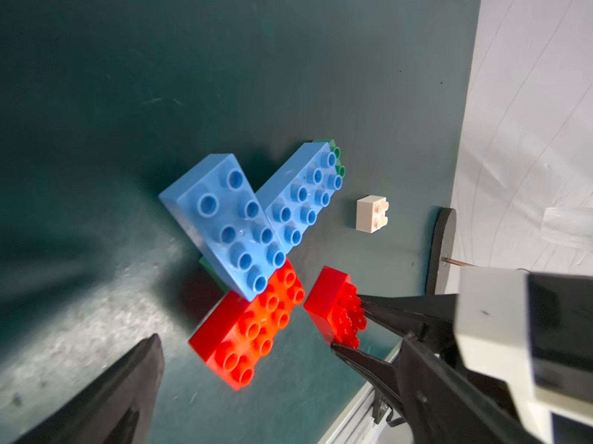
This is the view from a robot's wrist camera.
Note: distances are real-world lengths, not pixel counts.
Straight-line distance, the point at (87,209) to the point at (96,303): 0.040 m.
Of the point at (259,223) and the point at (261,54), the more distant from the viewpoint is the point at (261,54).
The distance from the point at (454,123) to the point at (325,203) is 0.524 m.
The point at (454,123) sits 0.537 m from the camera.
